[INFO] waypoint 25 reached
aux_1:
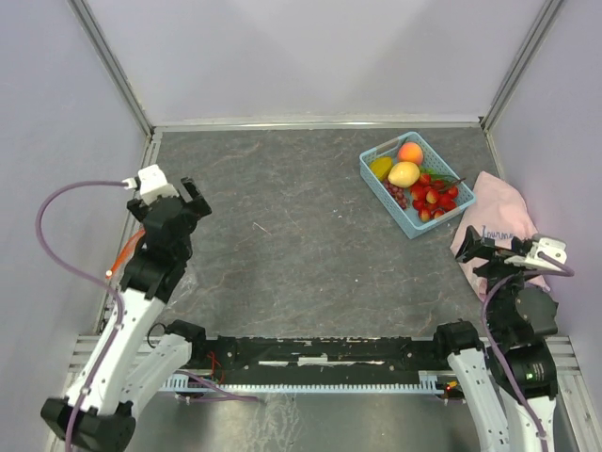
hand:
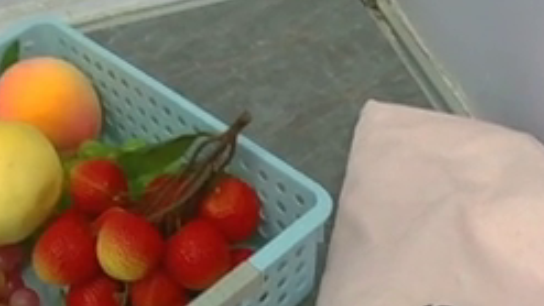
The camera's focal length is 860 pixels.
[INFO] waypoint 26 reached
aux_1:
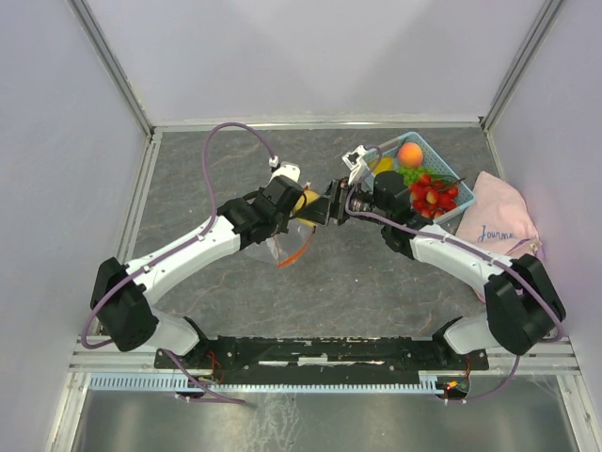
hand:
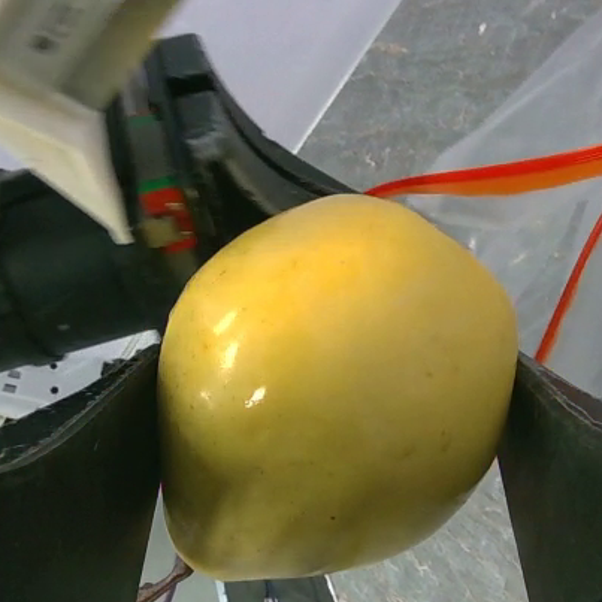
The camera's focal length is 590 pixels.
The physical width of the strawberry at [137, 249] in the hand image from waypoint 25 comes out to 0.038 m.
